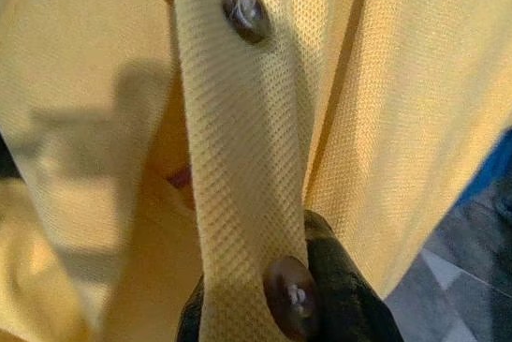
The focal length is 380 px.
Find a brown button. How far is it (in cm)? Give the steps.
Pixel: (290, 289)
Edge pixels: (283, 257), (300, 339)
Size in the image = √((300 - 283)² + (339 - 257)²) = 84 px
True size ≈ 1.3 cm
Distance = focal length × true size / size in the image = 380 × 1.3 / 84 = 5.9 cm
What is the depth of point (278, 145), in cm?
6.6
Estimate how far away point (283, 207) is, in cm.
6.6
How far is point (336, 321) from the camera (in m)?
0.059
